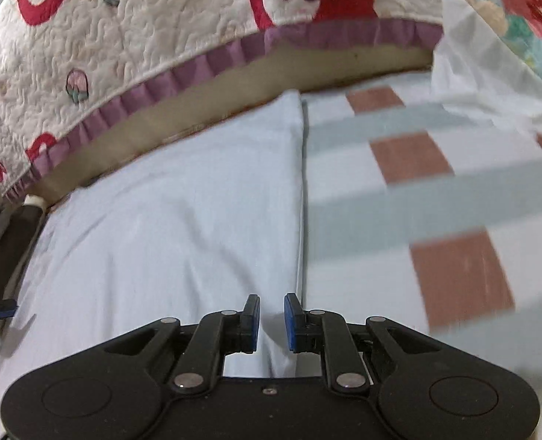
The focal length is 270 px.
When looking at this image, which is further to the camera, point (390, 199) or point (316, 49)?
point (316, 49)

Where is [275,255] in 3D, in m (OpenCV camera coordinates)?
(0.004, 0.027, 0.214)

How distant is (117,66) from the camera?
14.14 inches

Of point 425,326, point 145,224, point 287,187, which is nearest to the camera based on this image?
point 425,326

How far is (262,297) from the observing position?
0.194 meters

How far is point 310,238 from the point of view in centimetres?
22.4

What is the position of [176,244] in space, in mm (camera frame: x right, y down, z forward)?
(-96, 24, 270)

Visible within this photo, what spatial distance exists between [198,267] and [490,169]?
0.946ft

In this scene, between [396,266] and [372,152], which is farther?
[372,152]

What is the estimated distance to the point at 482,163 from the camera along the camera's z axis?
20.3 centimetres

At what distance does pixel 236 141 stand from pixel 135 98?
0.221 meters

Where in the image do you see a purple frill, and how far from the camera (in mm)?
(150,87), 391 mm

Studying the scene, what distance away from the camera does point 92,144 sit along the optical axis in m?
0.479

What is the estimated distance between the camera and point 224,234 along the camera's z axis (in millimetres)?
251

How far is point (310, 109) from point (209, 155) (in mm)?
152

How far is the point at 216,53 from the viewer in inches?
13.95

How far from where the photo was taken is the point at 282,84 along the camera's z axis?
0.397m

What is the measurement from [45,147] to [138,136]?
22.9 cm
